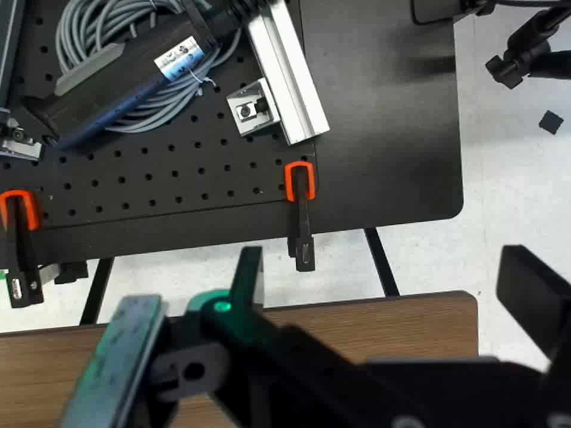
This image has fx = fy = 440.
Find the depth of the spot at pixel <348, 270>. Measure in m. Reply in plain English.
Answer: Estimated at 1.350 m.
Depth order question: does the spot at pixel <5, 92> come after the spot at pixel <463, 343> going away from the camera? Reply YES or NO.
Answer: NO
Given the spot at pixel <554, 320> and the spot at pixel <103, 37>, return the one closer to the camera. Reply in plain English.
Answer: I'd say the spot at pixel <554, 320>.
